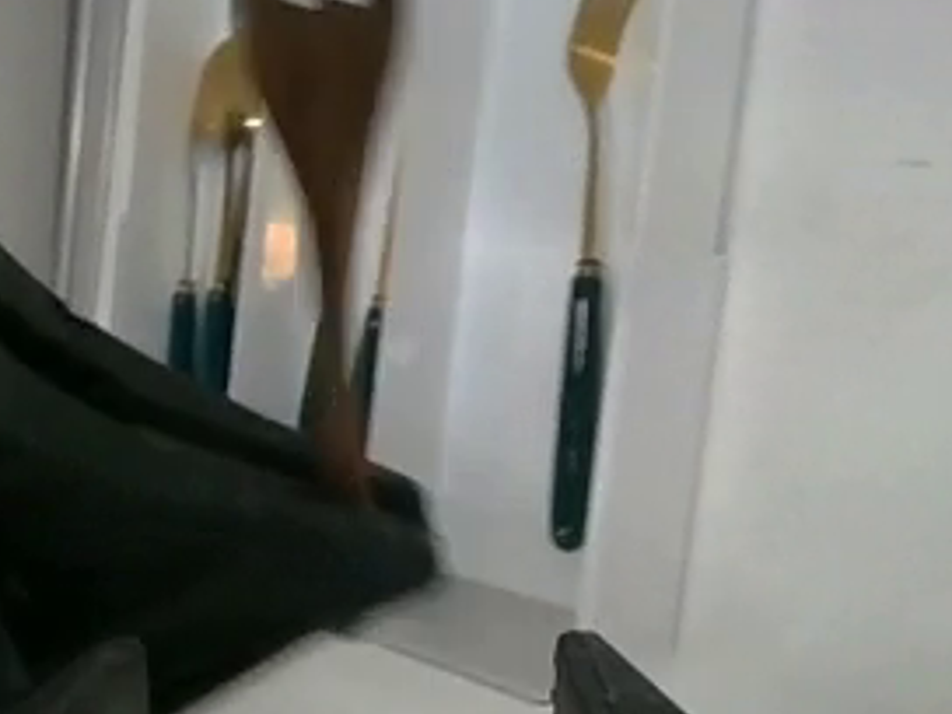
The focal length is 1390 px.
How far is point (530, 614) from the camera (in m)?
0.444
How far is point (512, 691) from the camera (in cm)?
43.1
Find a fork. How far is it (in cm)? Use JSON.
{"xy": [607, 5], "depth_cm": 41.5}
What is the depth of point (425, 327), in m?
0.480
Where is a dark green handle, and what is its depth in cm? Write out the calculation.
Position in the image: (589, 299)
Endpoints: (566, 547), (593, 265)
Size in pixels = sqrt((593 - 566)^2 + (547 - 265)^2) = 283 px
Actual size ≈ 8.7 cm
Depth = focal length * actual size / size in pixels = 1390 * 8.7 / 283 = 42.7 cm
